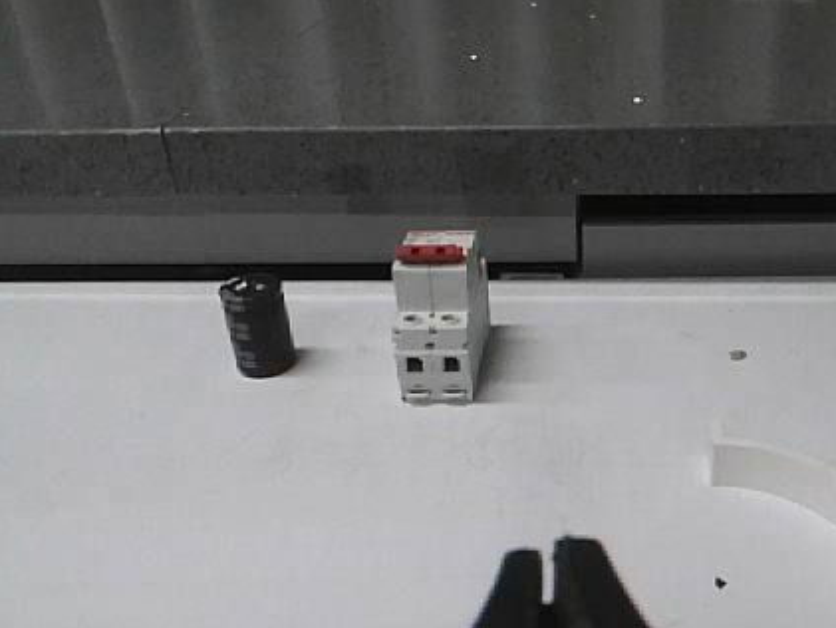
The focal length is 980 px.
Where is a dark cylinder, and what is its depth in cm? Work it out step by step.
Position in the image: (251, 297)
Edge pixels: (246, 274), (270, 375)
Size in pixels = sqrt((270 - 246)^2 + (375 - 274)^2) = 104 px
Physical size: about 5.2 cm
Depth = focal length * physical size / size in pixels = 980 * 5.2 / 104 = 49.0 cm
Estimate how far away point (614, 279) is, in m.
0.58
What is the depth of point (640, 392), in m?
0.47
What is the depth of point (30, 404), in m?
0.49
